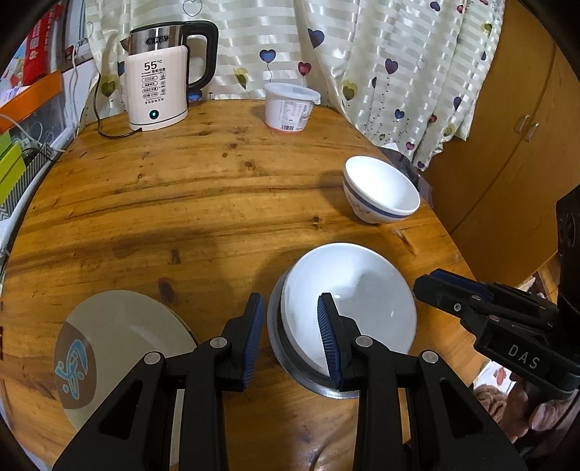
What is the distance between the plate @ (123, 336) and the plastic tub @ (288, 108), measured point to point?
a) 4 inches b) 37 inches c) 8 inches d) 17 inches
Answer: d
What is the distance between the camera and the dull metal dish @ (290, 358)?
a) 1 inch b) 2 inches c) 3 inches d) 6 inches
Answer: d
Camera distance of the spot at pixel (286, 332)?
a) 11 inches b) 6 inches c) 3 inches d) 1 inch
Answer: b
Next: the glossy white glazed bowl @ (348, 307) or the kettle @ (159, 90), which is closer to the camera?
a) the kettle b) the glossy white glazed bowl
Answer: b
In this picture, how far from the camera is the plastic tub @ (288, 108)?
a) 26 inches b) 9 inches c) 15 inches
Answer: c
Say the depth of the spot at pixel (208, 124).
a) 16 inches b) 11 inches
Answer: a
